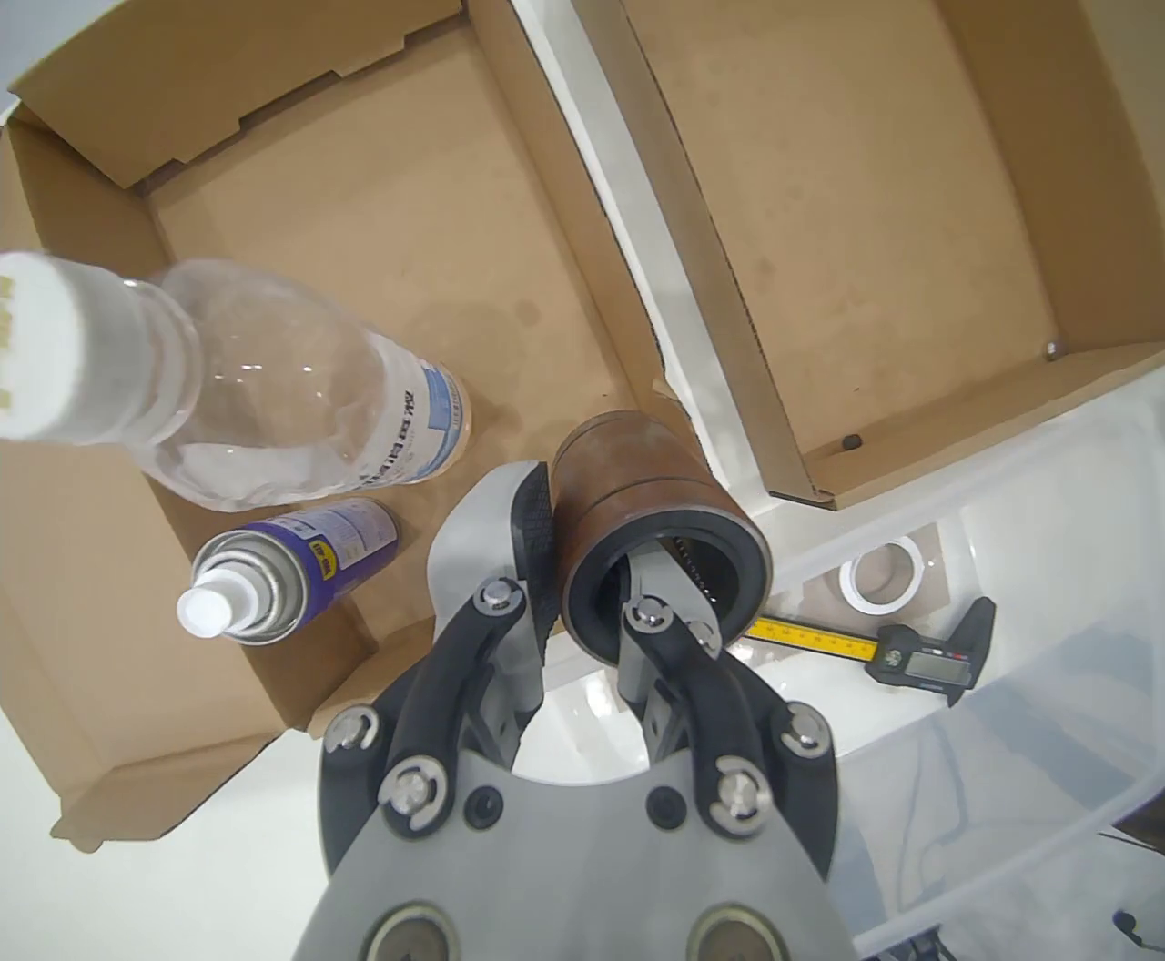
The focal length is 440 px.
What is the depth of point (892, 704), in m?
0.267
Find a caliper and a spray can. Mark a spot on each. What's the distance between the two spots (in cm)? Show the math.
Caliper: at (911, 651), depth ≈ 24.5 cm
Spray can: at (292, 564), depth ≈ 15.3 cm
Difference in the image plane ≈ 30.5 cm
Depth difference = 24.5 - 15.3 = 9.2 cm
Distance = √(difference in the image plane² + depth difference²) = √(30.5² + 9.2²) = 31.9 cm
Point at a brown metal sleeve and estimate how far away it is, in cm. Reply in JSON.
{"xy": [653, 510], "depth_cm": 10.5}
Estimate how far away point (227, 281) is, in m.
0.092
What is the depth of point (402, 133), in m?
0.220
